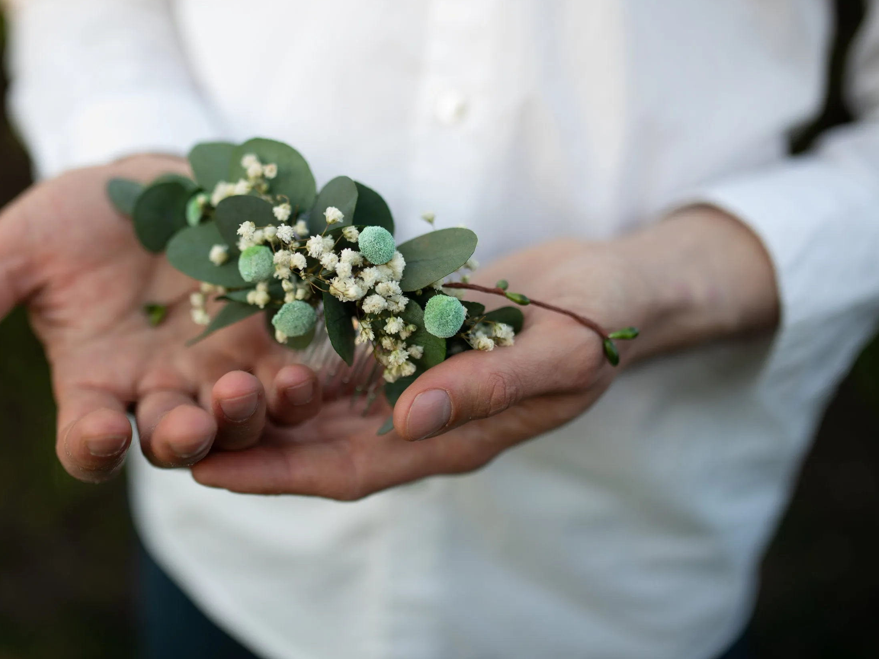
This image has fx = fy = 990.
<question>What's the z-distance of the eucalyptus sprig at (317, 259) from the camera? Answer in millimeters. Answer in JSON.</question>
<answer>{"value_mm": 284}</answer>
<question>What depth does the camera see the spot at pixel (563, 484) at? Answer in millimeters. Answer in JSON.</question>
<answer>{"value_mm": 365}</answer>
<question>camera to the spot at pixel (583, 138) distance pls
Answer in millimeters. Answer in JSON.</question>
<answer>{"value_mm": 349}</answer>
<question>What's the depth to the spot at pixel (499, 177)? Answer in millimeters. Answer in JSON.</question>
<answer>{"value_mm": 345}</answer>
